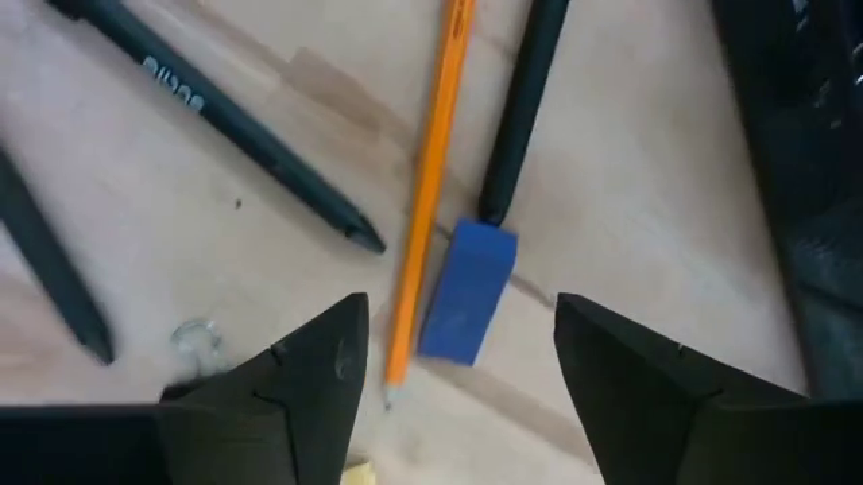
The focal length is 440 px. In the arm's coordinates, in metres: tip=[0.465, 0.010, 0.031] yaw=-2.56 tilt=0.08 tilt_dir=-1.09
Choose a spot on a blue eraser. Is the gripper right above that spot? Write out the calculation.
Blue eraser: at (483, 247)
Going straight down, the gripper lands at: (461, 267)
Offset right in the image ≈ 0.007 m
Offset up in the image ≈ 0.007 m
Image right, in the arm's axes = (cos(yaw), sin(yaw)) = (cos(-2.56), sin(-2.56)) = (-0.836, -0.549)
Image up, in the arm's axes = (-sin(yaw), cos(yaw)) = (0.549, -0.836)
Move = offset right * image right + offset up * image up = 0.007 * (-0.836, -0.549) + 0.007 * (0.549, -0.836) = (-0.002, -0.010) m
Goal = tip + move = (0.465, 0.010) + (-0.002, -0.010) = (0.463, 0.000) m
Length of the move = sqrt((-0.002)^2 + (-0.010)^2) = 0.010 m
Lined up (within 0.02 m)? 0.010 < 0.02, so yes
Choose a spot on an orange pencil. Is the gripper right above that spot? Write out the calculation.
Orange pencil: at (433, 152)
Going straight down, the gripper lands at: (461, 267)
Offset right in the image ≈ -0.010 m
Offset up in the image ≈ 0.038 m
Image right, in the arm's axes = (cos(yaw), sin(yaw)) = (cos(-2.56), sin(-2.56)) = (-0.836, -0.549)
Image up, in the arm's axes = (-sin(yaw), cos(yaw)) = (0.549, -0.836)
Move = offset right * image right + offset up * image up = -0.010 * (-0.836, -0.549) + 0.038 * (0.549, -0.836) = (0.029, -0.026) m
Goal = tip + move = (0.465, 0.010) + (0.029, -0.026) = (0.494, -0.016) m
Length of the move = sqrt(0.029^2 + (-0.026)^2) = 0.039 m
Lined up (within 0.02 m)? 0.039 >= 0.02, so no
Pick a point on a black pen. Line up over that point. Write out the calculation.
Black pen: at (28, 228)
Going straight down, the gripper lands at: (461, 267)
Offset right in the image ≈ -0.136 m
Offset up in the image ≈ 0.014 m
Image right, in the arm's axes = (cos(yaw), sin(yaw)) = (cos(-2.56), sin(-2.56)) = (-0.836, -0.549)
Image up, in the arm's axes = (-sin(yaw), cos(yaw)) = (0.549, -0.836)
Move = offset right * image right + offset up * image up = -0.136 * (-0.836, -0.549) + 0.014 * (0.549, -0.836) = (0.121, 0.063) m
Goal = tip + move = (0.465, 0.010) + (0.121, 0.063) = (0.586, 0.073) m
Length of the move = sqrt(0.121^2 + 0.063^2) = 0.136 m
Lined up already (within 0.02 m)? 0.136 >= 0.02, so no
